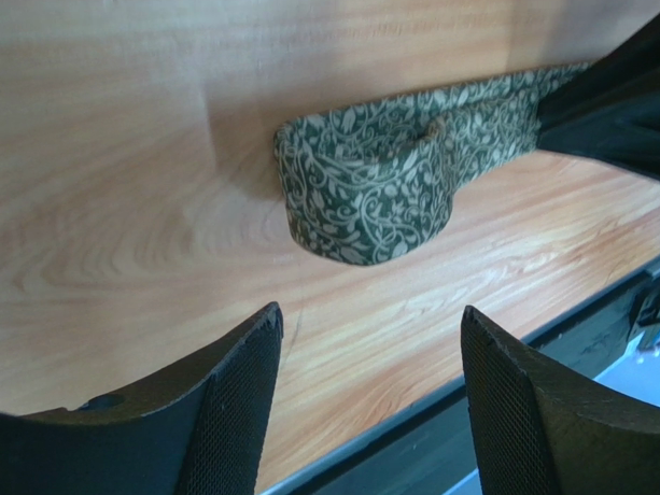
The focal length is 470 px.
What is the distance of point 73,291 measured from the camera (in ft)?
0.51

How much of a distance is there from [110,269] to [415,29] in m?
0.14

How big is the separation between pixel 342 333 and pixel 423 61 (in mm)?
132

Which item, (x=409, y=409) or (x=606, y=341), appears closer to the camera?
(x=409, y=409)

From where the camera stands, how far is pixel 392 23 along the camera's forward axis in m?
0.17

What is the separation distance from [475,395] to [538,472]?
4.5cm

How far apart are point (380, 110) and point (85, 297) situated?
12.2 cm

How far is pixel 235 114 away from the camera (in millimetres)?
154

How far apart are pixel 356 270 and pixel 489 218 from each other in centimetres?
9.0

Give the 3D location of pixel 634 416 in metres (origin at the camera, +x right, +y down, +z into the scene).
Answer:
(0.041, 0.023, 0.058)

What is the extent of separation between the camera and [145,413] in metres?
0.06

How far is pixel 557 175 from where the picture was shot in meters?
0.27

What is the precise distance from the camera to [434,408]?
32.9 cm

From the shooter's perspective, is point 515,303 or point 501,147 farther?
point 515,303

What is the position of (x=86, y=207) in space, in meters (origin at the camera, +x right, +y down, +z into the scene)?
(-0.072, -0.012, 0.144)

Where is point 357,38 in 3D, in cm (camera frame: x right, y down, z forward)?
(1.0, -7.4, 16.3)

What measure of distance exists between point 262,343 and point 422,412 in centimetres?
23.7

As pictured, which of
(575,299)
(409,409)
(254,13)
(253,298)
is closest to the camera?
(254,13)

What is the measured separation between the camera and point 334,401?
25.8cm

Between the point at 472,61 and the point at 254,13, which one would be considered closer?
the point at 254,13

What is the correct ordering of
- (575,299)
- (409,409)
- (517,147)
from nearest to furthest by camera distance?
(517,147) < (409,409) < (575,299)

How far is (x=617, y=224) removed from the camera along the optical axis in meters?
0.35

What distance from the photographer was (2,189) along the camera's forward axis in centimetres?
13.1
